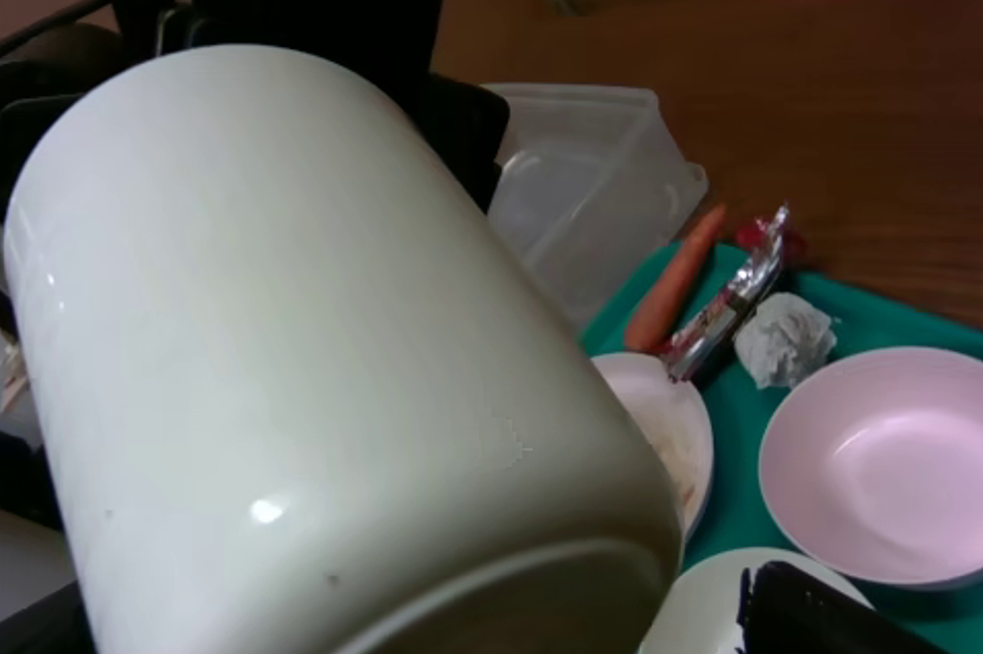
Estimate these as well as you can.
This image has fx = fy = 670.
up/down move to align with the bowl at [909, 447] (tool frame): down by 12cm
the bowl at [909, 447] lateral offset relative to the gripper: right by 24cm
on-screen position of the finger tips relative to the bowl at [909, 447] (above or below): below
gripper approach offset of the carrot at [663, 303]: 39cm
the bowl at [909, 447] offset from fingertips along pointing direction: 22cm
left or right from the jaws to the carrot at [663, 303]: right
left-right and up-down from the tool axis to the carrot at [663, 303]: right by 16cm / down by 10cm
